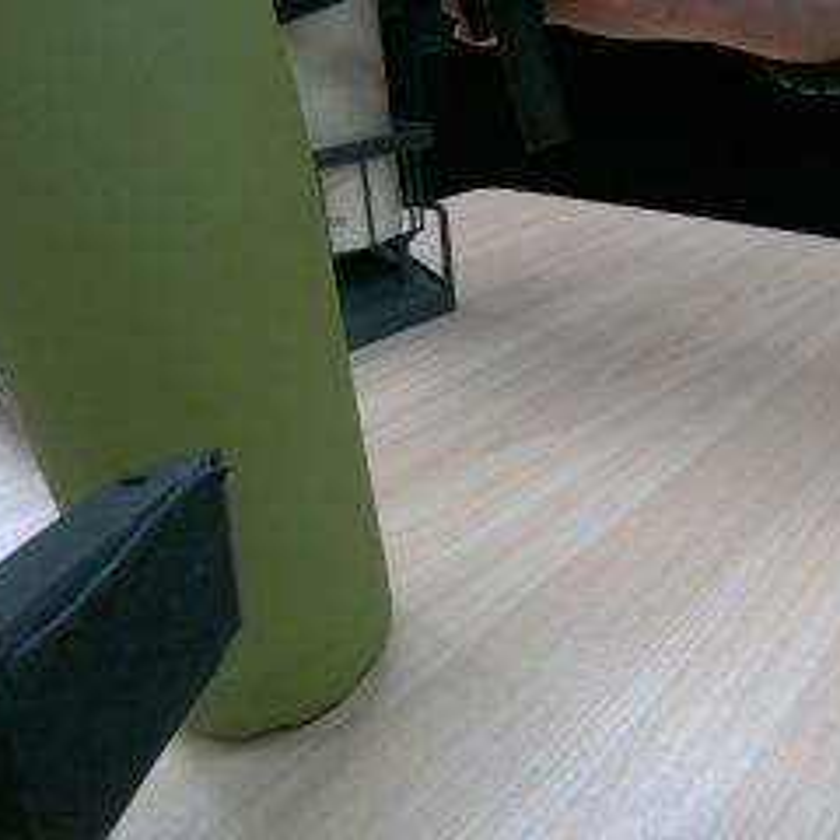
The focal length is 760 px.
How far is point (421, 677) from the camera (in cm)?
20.6
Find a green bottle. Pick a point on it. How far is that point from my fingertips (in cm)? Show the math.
Where the fingertips would meet: at (600, 470), depth ≈ 11.4 cm
Green bottle: at (99, 120), depth ≈ 12.2 cm
Forward = object depth − fingertip depth = 12.2 − 11.4 = 0.8 cm
Right of the fingertips ≈ -8.0 cm
Down from the fingertips ≈ -5.6 cm
Straight-line distance = √(forward² + right² + down²) = √(0.8² + (-8.0)² + (-5.6)²) = 9.8 cm
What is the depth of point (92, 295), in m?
0.133
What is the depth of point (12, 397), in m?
0.151
